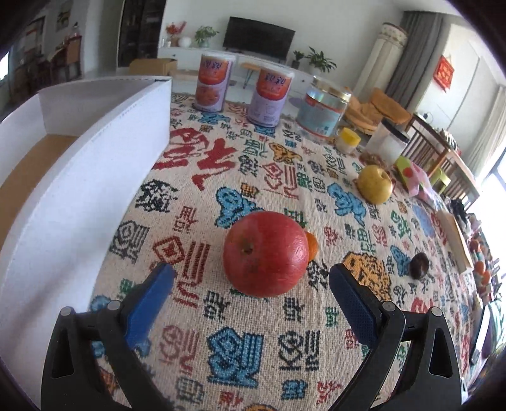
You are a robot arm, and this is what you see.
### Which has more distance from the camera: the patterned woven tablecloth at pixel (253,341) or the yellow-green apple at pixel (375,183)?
The yellow-green apple.

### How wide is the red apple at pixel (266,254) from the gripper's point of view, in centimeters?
Approx. 6.3 cm.

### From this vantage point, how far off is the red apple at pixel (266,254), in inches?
Approx. 4.8 in.

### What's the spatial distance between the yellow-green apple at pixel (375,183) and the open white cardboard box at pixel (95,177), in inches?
Approx. 13.6 in.

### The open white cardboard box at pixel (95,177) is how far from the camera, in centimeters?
Approx. 10.6 cm.

